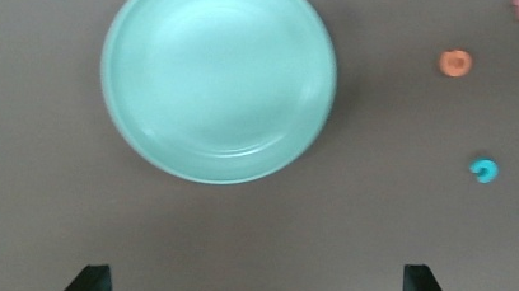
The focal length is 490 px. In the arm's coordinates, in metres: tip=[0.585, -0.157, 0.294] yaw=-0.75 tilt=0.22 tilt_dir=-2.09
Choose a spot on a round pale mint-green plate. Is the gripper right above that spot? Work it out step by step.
Round pale mint-green plate: pixel (219, 74)
Where the gripper would land: (260, 62)
Error right in the picture ~ -0.038 m
Error up in the picture ~ -0.009 m
Picture right, in the arm's axes = (cos(yaw), sin(yaw)) = (cos(-0.75), sin(-0.75)) = (0.732, -0.682)
Picture up, in the arm's axes = (-sin(yaw), cos(yaw)) = (0.682, 0.732)
Move = error right * picture right + error up * picture up = -0.038 * (0.732, -0.682) + (-0.009) * (0.682, 0.732) = (-0.034, 0.019) m
Target = tip + move = (0.585, -0.157) + (-0.034, 0.019) = (0.551, -0.138) m
Length of the move = sqrt((-0.034)**2 + 0.019**2) = 0.039 m
Lined up (within 0.02 m)? 0.039 >= 0.02, so no
